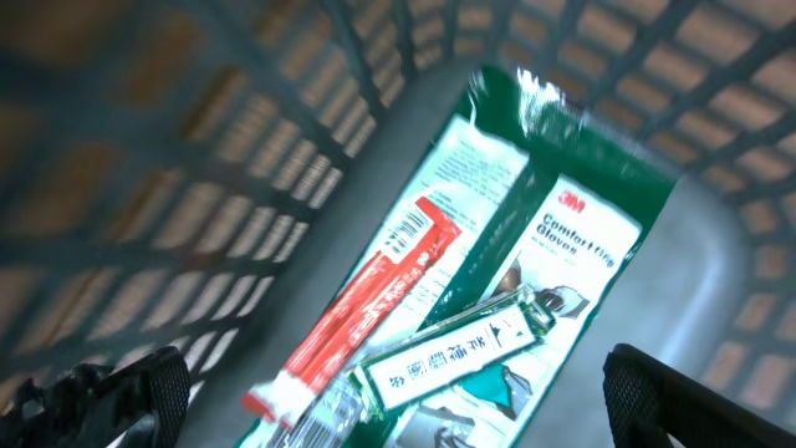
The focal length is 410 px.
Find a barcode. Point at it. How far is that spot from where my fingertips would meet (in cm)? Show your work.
Where the fingertips would meet: at (394, 368), depth ≈ 9.5 cm
Barcode: at (407, 232), depth ≈ 24.0 cm
Ahead = object depth - fingertip depth = 24.0 - 9.5 = 14.5 cm
Right of the fingertips ≈ 0.6 cm
Down from the fingertips ≈ -3.0 cm
Distance = sqrt(ahead^2 + right^2 + down^2) = sqrt(14.5^2 + 0.6^2 + (-3.0)^2) = 14.8 cm
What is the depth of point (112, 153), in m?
0.103
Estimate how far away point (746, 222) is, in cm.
22.0
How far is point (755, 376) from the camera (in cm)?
19.1
